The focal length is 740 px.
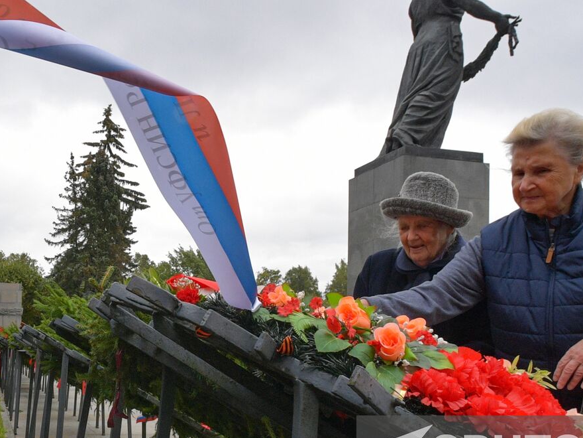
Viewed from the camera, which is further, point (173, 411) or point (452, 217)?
point (452, 217)

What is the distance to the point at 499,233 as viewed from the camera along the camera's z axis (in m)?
2.26

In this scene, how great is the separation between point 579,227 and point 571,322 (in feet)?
0.92

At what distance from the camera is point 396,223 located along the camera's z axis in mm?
2997

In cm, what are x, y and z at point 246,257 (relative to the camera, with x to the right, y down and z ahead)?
(-9, 8, 154)

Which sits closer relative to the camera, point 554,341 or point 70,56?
point 70,56

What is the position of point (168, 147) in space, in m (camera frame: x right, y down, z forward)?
(-0.24, -0.14, 1.49)

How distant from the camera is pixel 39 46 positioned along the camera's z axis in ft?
4.24

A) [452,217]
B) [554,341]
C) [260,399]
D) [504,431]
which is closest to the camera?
[504,431]

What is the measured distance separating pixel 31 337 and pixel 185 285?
4565mm

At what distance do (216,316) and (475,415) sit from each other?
0.52m

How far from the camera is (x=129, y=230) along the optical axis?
45971 millimetres

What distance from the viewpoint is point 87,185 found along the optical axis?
45239 millimetres

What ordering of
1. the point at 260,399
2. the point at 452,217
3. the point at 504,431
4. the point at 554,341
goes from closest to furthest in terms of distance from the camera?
the point at 504,431
the point at 260,399
the point at 554,341
the point at 452,217

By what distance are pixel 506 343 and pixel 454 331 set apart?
0.39 metres

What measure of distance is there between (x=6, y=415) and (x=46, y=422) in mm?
6020

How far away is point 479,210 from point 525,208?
21.8ft

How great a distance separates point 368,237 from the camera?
8879mm

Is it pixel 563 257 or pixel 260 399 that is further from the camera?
pixel 563 257

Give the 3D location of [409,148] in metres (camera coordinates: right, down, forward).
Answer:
(1.35, -0.81, 8.44)

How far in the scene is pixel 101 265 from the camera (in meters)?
43.1

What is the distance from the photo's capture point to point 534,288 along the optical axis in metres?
2.08

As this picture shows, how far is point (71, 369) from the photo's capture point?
4768mm
